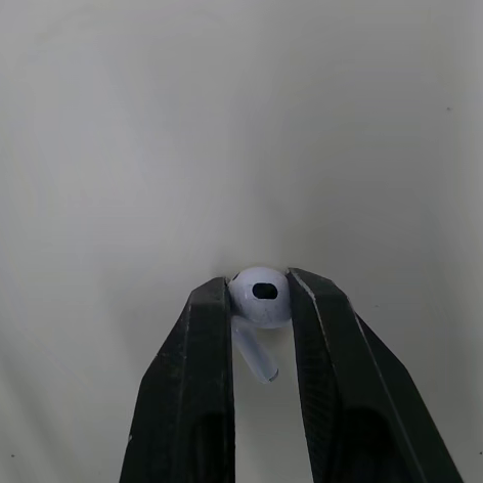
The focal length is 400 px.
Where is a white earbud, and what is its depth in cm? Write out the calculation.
Location: (259, 291)
Opposite edges: (257, 267), (266, 382)
Apparent size = √((266 − 257)² + (382 − 267)²) = 115 px
Actual size ≈ 3.0 cm
Distance = focal length × actual size ÷ apparent size = 400 × 3.0 ÷ 115 = 10.4 cm
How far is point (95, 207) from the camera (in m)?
0.10
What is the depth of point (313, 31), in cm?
8.6
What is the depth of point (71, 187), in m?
0.10
